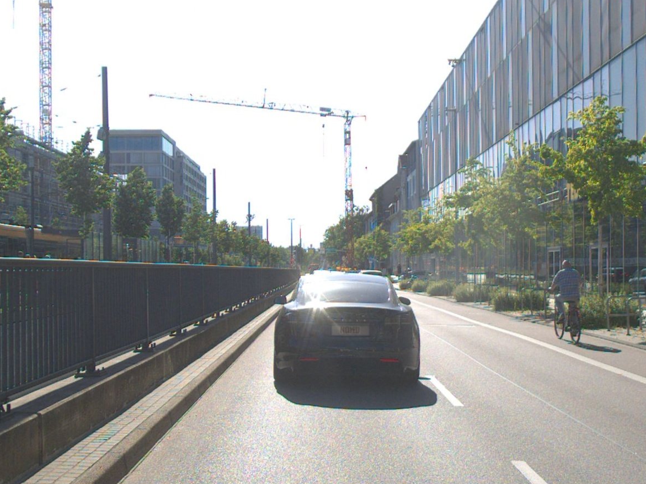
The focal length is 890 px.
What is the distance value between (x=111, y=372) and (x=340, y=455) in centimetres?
244

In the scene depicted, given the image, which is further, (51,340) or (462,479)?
(51,340)

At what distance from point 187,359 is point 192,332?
0.76 m

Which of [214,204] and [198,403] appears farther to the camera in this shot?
[214,204]

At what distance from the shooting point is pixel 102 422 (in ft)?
24.9

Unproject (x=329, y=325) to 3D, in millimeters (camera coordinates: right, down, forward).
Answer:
(73, 972, 10859)

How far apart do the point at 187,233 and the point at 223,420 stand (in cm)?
5660

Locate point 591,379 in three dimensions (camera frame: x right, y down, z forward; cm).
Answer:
(381, 187, 1251)

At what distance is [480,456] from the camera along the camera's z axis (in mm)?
7118

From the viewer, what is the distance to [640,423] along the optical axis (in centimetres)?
889

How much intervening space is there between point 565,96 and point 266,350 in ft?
94.1

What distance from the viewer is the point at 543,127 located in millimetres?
44642

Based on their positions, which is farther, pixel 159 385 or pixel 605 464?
pixel 159 385

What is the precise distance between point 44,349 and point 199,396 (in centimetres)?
358

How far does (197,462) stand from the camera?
6797mm

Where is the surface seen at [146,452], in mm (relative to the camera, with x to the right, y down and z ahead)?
(-1401, 1596, 7086)

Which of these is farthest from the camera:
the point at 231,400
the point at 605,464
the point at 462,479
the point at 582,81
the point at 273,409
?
the point at 582,81

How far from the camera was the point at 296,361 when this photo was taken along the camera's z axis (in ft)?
36.0

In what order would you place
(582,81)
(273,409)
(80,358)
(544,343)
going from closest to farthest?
(80,358)
(273,409)
(544,343)
(582,81)

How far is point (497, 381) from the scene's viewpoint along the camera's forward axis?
1216cm

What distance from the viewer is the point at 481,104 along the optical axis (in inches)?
2450

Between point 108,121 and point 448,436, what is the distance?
34339 mm

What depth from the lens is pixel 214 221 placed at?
242 ft
